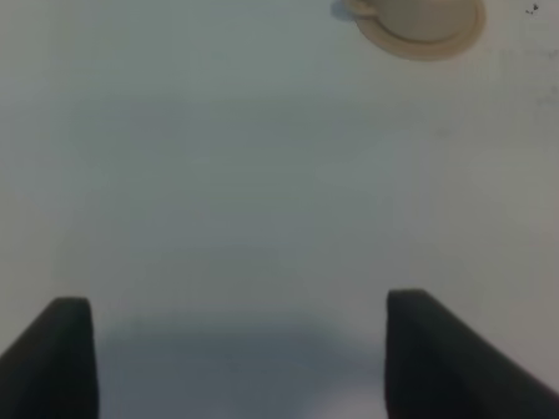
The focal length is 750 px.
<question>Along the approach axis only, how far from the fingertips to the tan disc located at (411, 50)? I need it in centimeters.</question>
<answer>Roughly 27.4 cm ahead of the tips.</answer>
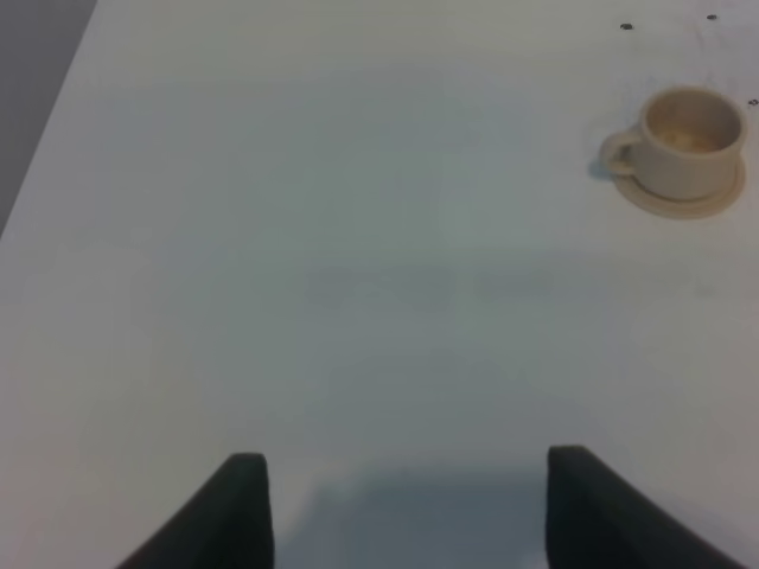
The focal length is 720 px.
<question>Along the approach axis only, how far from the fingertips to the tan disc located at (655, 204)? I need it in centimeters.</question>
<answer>Roughly 26.9 cm ahead of the tips.</answer>
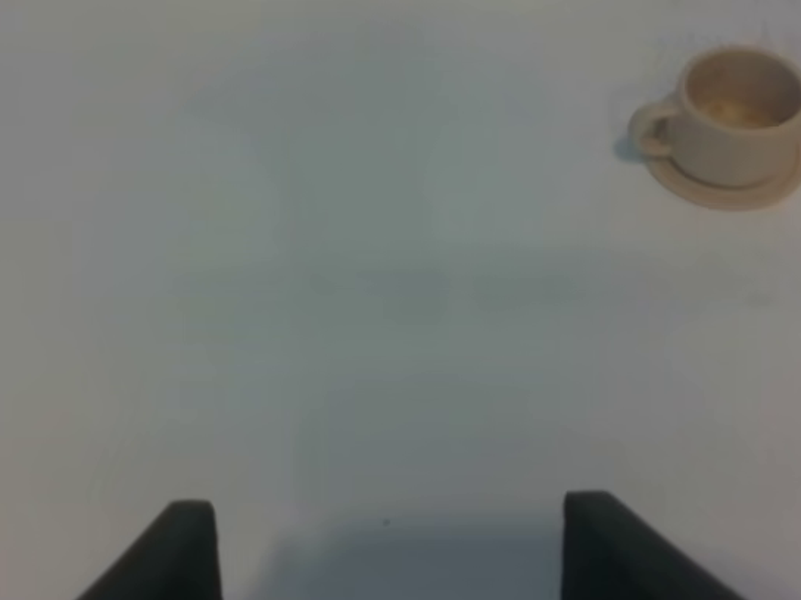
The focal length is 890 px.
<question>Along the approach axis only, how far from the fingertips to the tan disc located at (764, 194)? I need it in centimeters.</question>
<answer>Roughly 26.4 cm ahead of the tips.</answer>
